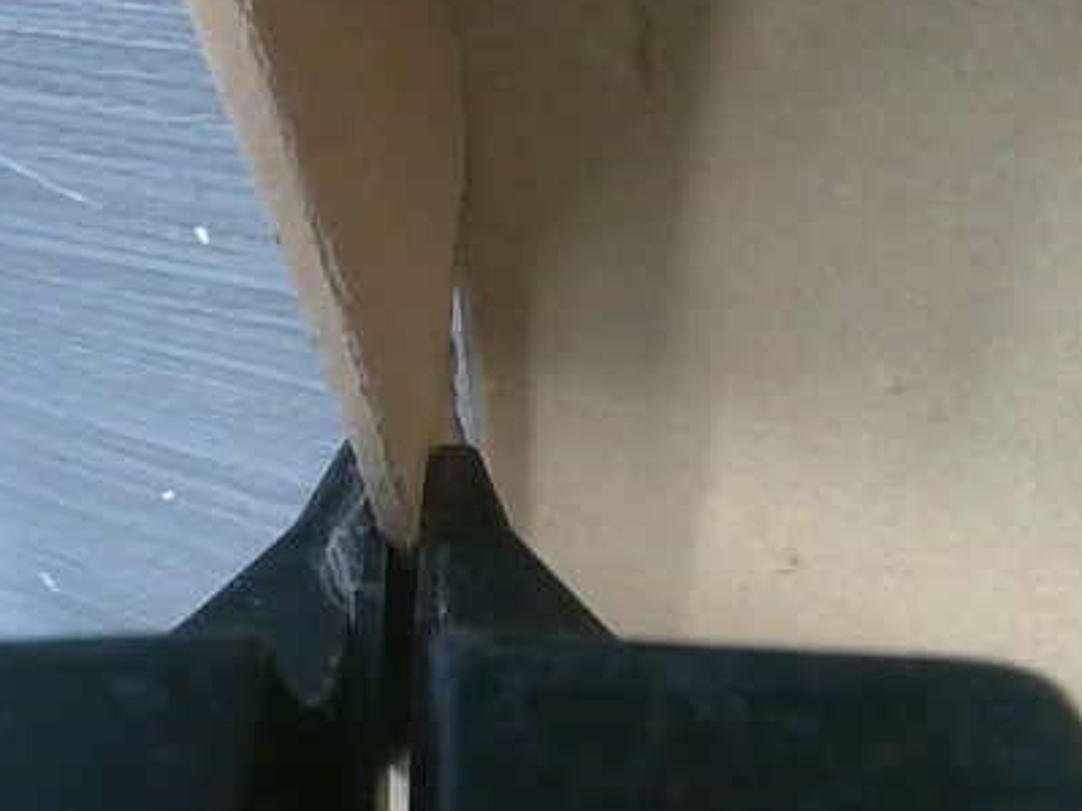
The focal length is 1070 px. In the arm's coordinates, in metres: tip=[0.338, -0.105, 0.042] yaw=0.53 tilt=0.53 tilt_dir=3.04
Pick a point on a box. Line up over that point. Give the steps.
Box: at (795, 44)
Going straight down, the gripper lands at: (471, 353)
Gap right in the picture ≈ 0.039 m
Gap up in the picture ≈ 0.056 m
Picture right, in the arm's axes = (cos(yaw), sin(yaw)) = (cos(0.53), sin(0.53)) = (0.863, 0.506)
Picture up, in the arm's axes = (-sin(yaw), cos(yaw)) = (-0.506, 0.863)
Move = gap right * picture right + gap up * picture up = 0.039 * (0.863, 0.506) + 0.056 * (-0.506, 0.863) = (0.005, 0.068) m
Goal = tip + move = (0.338, -0.105) + (0.005, 0.068) = (0.343, -0.037) m
Distance to move = sqrt(0.005^2 + 0.068^2) = 0.068 m
Lined up before moving (within 0.02 m)? 0.068 >= 0.02, so no
